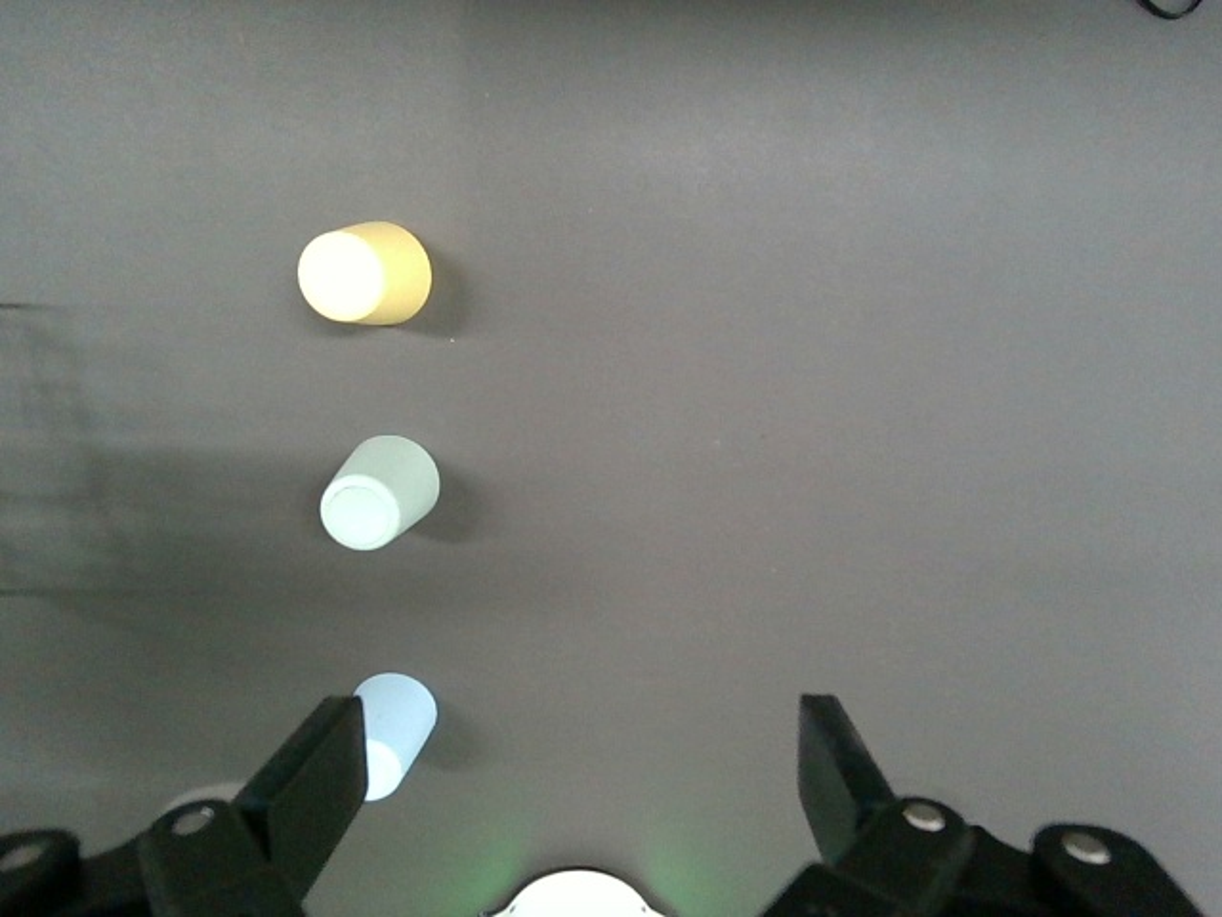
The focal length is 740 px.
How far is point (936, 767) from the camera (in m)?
0.688
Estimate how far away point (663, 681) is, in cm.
65.6
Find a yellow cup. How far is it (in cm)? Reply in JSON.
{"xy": [367, 272], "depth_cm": 47.3}
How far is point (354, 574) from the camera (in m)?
0.621
